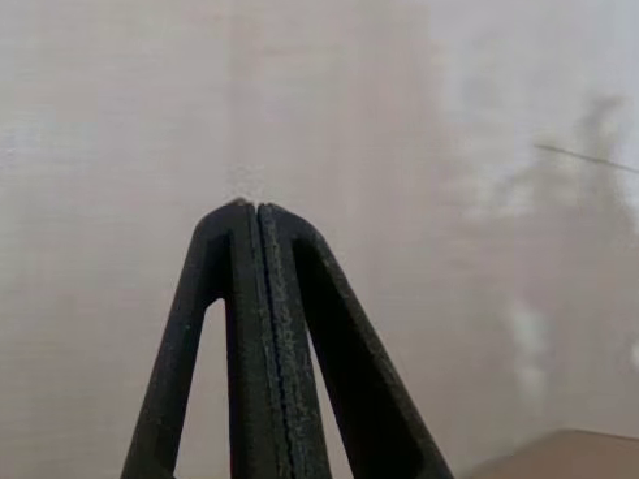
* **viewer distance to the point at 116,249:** 22.7 centimetres
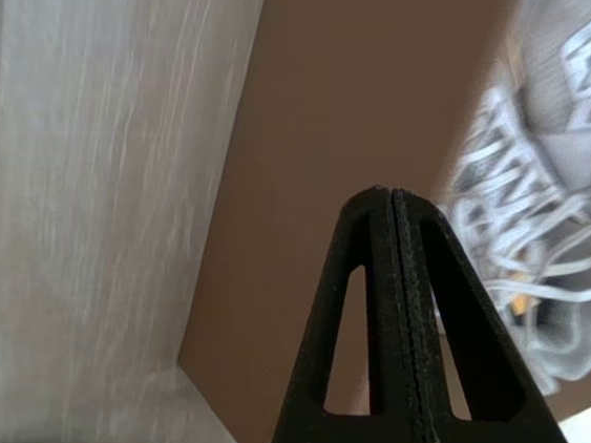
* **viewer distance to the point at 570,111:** 36.2 centimetres
